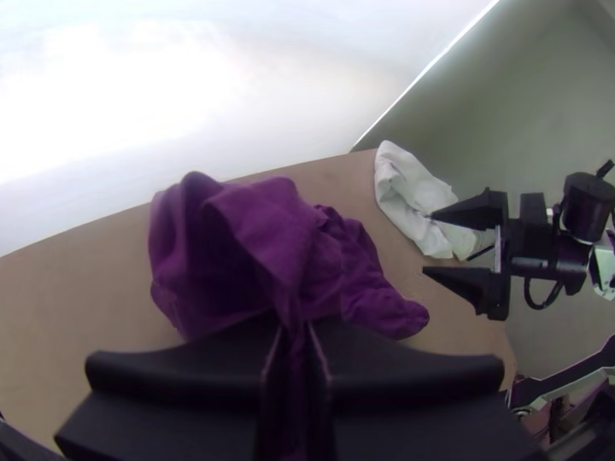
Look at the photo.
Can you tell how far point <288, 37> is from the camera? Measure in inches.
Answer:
approx. 20 inches
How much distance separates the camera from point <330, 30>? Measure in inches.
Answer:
approx. 21 inches
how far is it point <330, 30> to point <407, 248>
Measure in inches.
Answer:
approx. 19 inches
